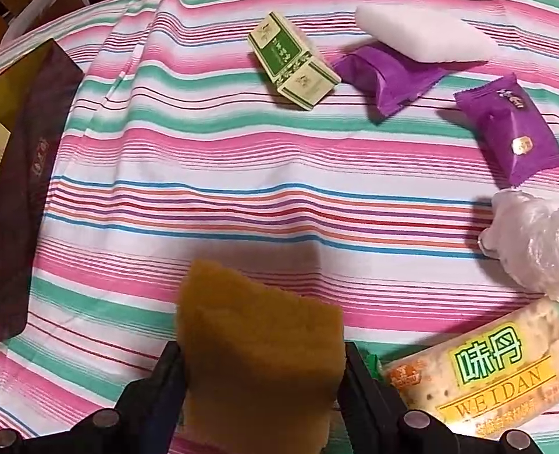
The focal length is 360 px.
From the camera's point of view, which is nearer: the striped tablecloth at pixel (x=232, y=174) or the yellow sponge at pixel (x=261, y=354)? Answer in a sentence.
Weighing the striped tablecloth at pixel (x=232, y=174) against the yellow sponge at pixel (x=261, y=354) for camera distance, the nearer is the yellow sponge.
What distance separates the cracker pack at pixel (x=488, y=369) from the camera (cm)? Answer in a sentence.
In camera coordinates, the cracker pack at pixel (x=488, y=369) has a depth of 12.1 centimeters.
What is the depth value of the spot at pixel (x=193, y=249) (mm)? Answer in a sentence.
The range from the camera to the spot at pixel (x=193, y=249) is 192 millimeters.
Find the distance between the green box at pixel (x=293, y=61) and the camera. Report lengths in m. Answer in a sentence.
Seen from the camera, the green box at pixel (x=293, y=61) lies at a depth of 0.197 meters.
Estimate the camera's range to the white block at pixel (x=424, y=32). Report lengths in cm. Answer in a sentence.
From the viewpoint of this photo, the white block at pixel (x=424, y=32) is 17.2 centimeters away.
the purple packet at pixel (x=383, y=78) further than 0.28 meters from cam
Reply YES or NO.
NO.
